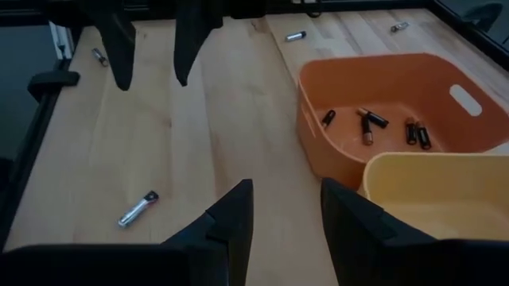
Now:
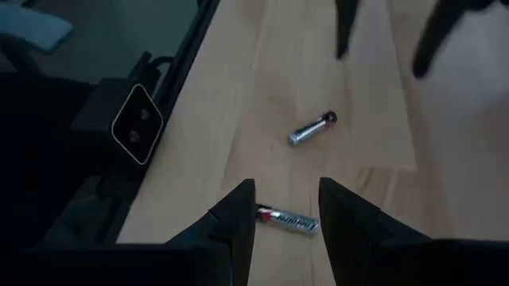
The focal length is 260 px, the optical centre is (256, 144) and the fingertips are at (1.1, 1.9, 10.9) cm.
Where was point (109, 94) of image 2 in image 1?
out of view
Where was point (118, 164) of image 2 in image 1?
out of view
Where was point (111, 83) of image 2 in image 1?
out of view
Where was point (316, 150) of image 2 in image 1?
[142, 225]
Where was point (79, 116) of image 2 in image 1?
out of view
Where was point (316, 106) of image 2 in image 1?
[144, 187]
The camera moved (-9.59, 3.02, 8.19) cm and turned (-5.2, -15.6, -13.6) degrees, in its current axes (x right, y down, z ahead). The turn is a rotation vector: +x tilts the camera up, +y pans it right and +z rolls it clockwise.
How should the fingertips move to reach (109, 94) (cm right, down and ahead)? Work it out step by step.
Match in image 1: out of view, so can't triangulate
Depth by eye ≈ 15.3 cm
Right of the camera ≈ -8.8 cm
Down from the camera ≈ -2.9 cm
From the fingertips = (right, down, depth) - fingertips = (-8.8, -2.9, 15.3) - (1.1, 1.9, 10.9) = (-9.9, -4.8, 4.4) cm
Between the fingers? no
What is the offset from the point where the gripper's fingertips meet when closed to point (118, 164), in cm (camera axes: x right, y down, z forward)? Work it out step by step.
Match in image 1: out of view, so can't triangulate
Depth by eye ≈ 17.1 cm
Right of the camera = (x - centre x) × depth / focal length = (118 - 256) × 17.1 / 260 = -9.1 cm
Down from the camera = (y - centre y) × depth / focal length = (164 - 144) × 17.1 / 260 = 1.3 cm
From the fingertips = (right, down, depth) - fingertips = (-9.1, 1.3, 17.1) - (1.1, 1.9, 10.9) = (-10.2, -0.6, 6.2) cm
Between the fingers? no
